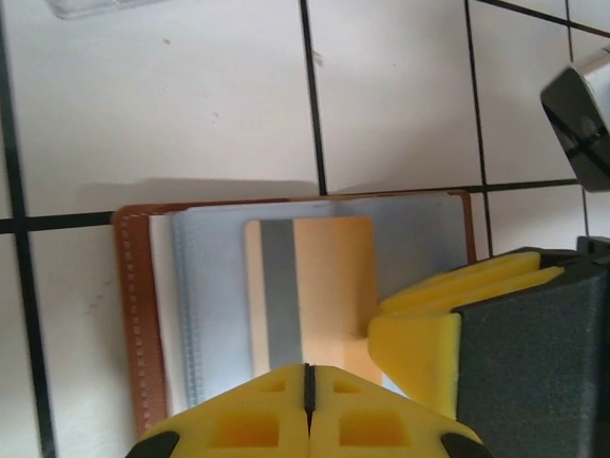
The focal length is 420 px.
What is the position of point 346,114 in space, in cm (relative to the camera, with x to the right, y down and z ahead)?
(1.7, -4.7, 17.1)

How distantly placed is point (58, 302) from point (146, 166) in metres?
0.05

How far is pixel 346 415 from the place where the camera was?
6.9 cm

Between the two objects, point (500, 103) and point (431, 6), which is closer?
point (431, 6)

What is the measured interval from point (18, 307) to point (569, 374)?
146 mm

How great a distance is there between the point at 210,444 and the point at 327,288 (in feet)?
0.29

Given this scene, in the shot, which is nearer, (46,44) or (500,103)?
(46,44)

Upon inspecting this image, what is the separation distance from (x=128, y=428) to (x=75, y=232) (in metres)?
0.06

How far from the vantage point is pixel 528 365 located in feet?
0.36

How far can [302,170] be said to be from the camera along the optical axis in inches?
6.25

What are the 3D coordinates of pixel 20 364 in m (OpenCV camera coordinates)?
(-0.077, 0.037, 0.111)

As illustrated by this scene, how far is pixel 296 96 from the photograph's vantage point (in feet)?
0.52

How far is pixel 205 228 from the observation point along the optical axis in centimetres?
12.5

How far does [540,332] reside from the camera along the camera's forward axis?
107 millimetres

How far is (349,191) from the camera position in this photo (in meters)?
0.17

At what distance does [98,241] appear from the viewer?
0.12m

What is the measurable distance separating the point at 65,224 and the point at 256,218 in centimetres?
5.5

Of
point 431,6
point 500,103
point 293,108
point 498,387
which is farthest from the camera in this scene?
point 500,103

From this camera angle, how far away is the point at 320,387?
0.257 ft

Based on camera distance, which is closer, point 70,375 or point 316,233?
point 70,375

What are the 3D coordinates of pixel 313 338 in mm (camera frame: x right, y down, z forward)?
(3, 37, 142)

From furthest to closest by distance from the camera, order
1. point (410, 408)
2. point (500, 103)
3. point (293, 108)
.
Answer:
1. point (500, 103)
2. point (293, 108)
3. point (410, 408)

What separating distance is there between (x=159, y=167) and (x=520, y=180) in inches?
7.60
